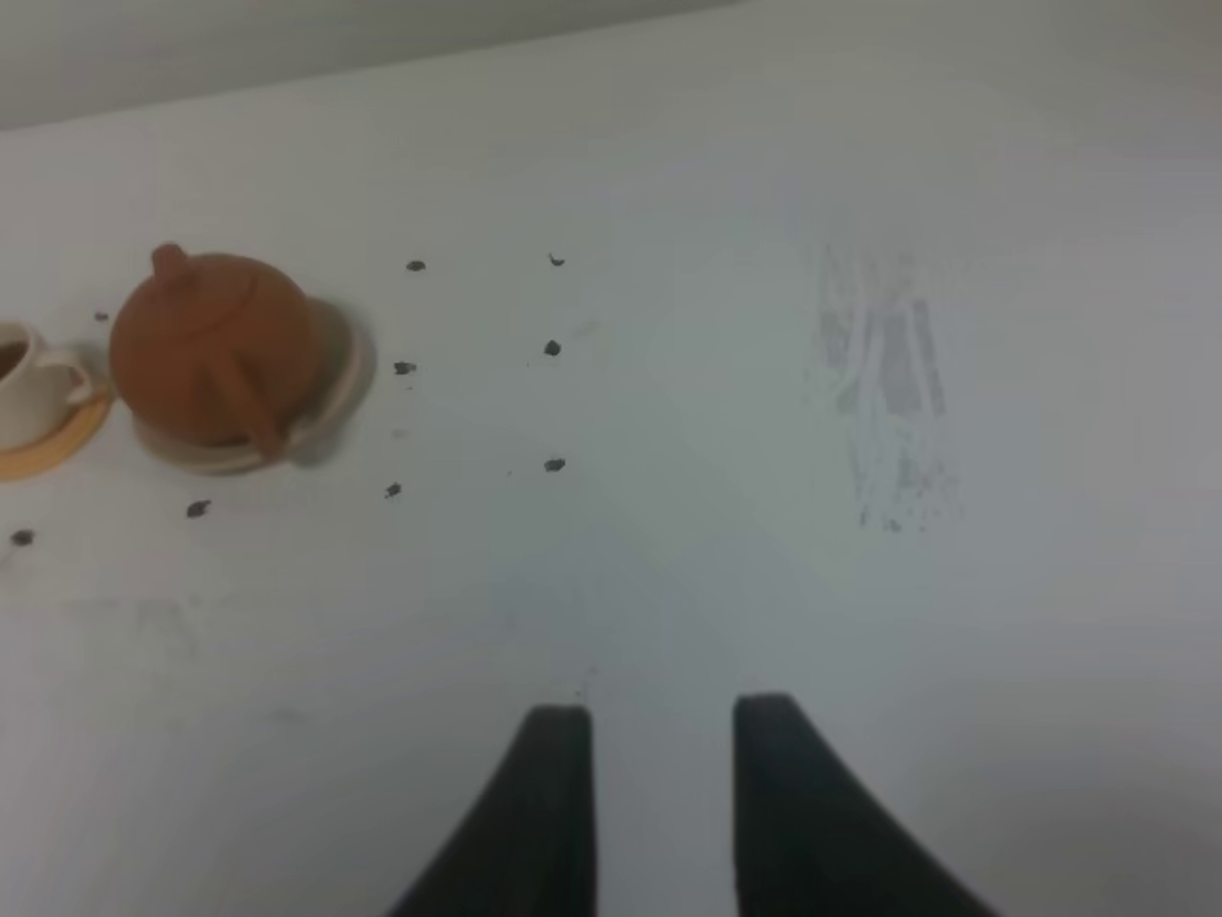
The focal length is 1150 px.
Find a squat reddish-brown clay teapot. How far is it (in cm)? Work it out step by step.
Location: (218, 335)
Edges: (200, 445), (235, 257)
Size in pixels = √((235 − 200)² + (445 − 257)²) = 191 px
Real size ≈ 8.3 cm
Distance from the camera = focal length × real size ÷ size in pixels = 1150 × 8.3 ÷ 191 = 50.0 cm
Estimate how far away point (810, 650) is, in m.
0.397
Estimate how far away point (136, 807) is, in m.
0.096
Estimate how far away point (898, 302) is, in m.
0.497
